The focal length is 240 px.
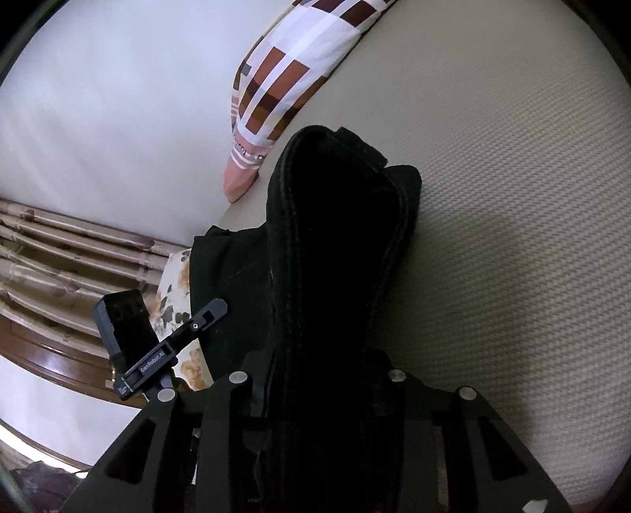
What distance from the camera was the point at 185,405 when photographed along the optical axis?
0.062m

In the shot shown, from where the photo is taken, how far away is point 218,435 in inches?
1.92

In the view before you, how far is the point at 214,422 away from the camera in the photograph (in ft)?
0.173

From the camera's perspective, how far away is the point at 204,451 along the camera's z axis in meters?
0.043
